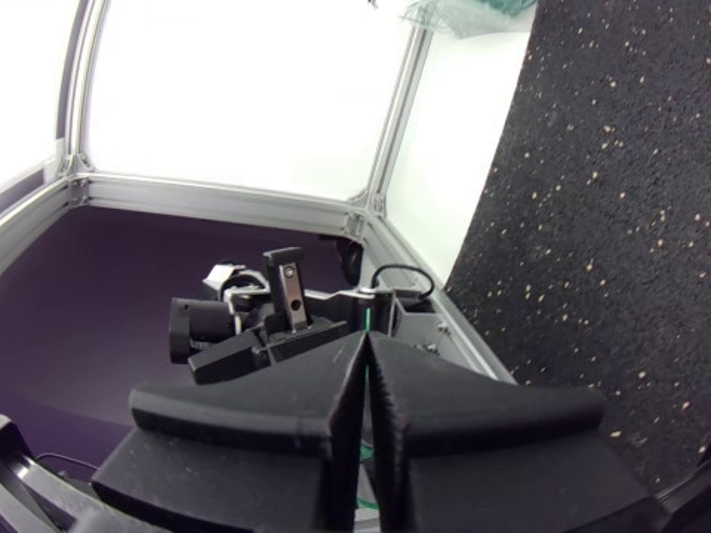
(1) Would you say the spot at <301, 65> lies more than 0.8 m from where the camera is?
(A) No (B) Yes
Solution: (A)
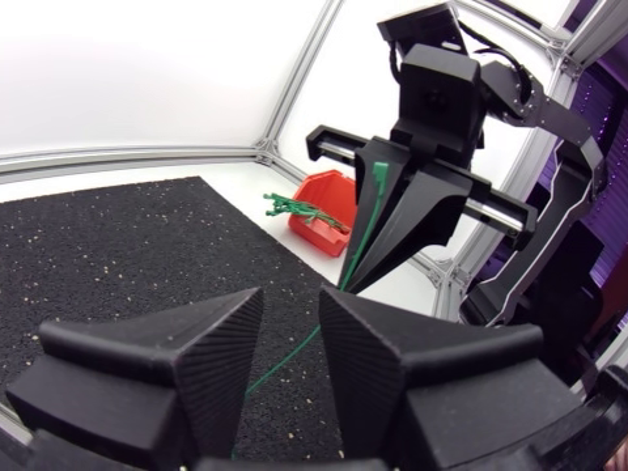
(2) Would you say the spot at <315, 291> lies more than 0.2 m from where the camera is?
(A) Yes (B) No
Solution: (A)
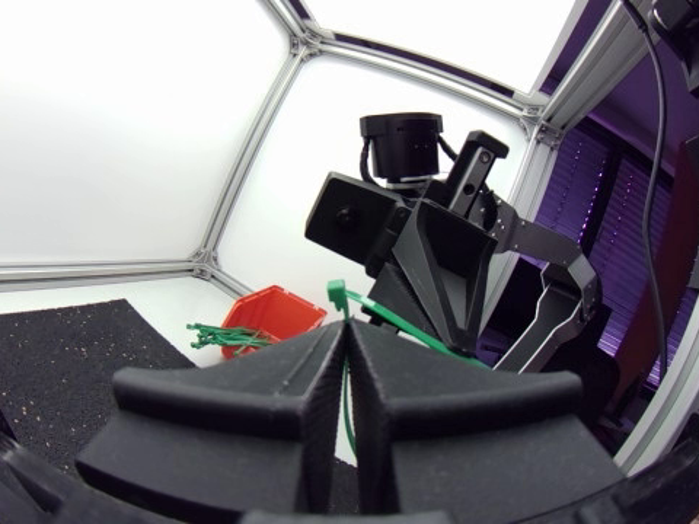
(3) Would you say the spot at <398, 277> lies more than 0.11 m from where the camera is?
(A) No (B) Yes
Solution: (B)
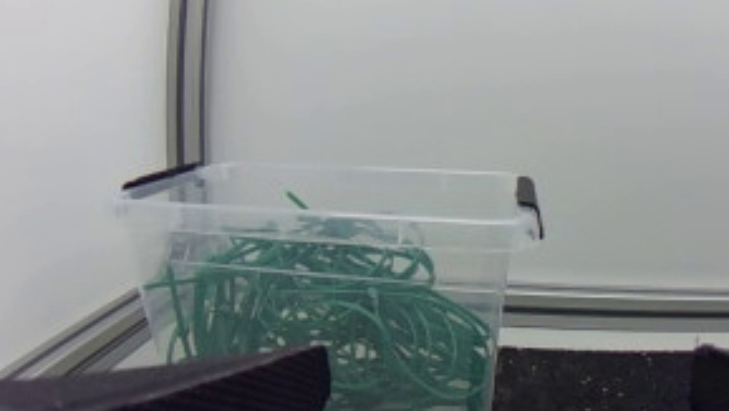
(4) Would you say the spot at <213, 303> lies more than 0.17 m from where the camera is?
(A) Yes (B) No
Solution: (A)
